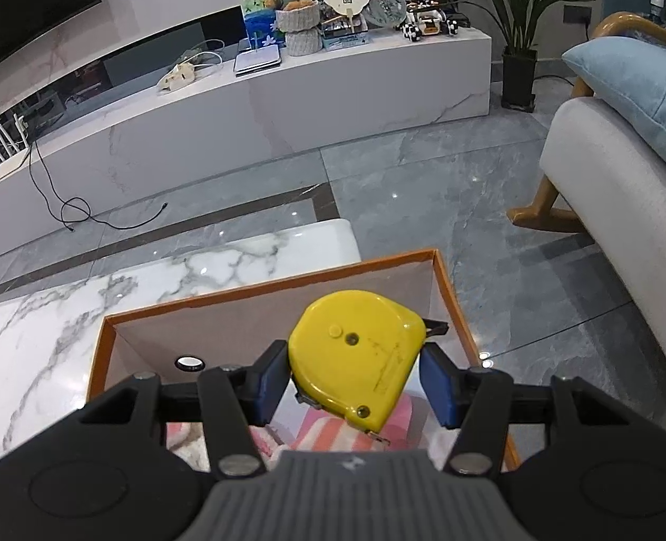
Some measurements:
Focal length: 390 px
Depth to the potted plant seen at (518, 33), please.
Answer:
109.3 centimeters
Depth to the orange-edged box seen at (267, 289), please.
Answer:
22.4 centimeters
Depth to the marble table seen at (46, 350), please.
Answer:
36.9 centimeters
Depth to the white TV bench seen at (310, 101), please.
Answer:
113.0 centimeters
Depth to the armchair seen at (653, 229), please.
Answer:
37.6 centimeters
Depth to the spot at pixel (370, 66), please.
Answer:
107.3 centimeters
